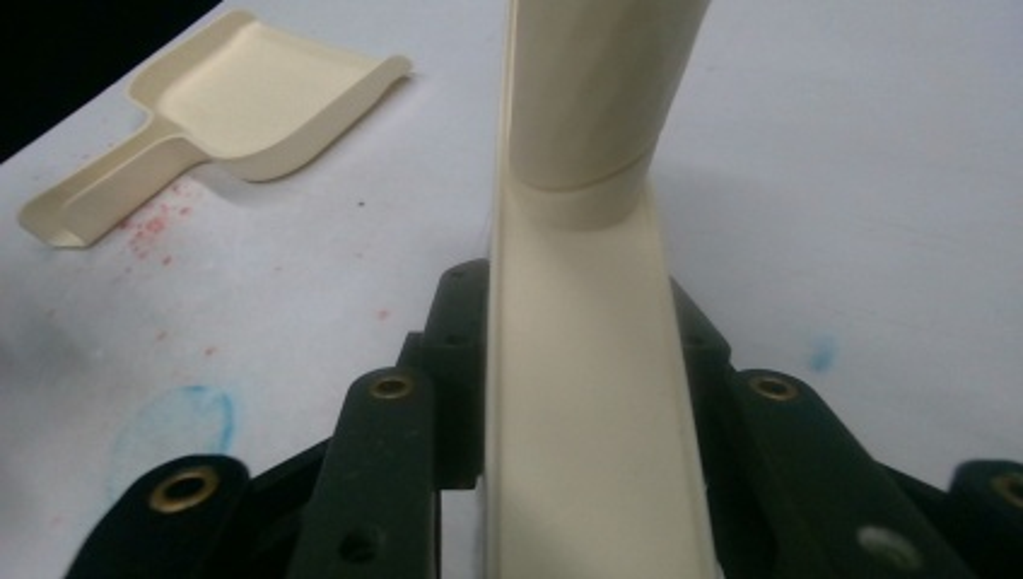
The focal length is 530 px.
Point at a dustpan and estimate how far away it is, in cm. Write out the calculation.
Position in the image: (254, 102)
Edges: (34, 235), (330, 49)
Size in the image = √((330 - 34)² + (235 - 49)²) = 350 px
Physical size ≈ 18.3 cm
Distance = focal length × physical size / size in the image = 530 × 18.3 / 350 = 27.7 cm
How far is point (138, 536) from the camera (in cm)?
5.2
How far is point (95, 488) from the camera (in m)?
0.18
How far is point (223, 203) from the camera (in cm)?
25.4
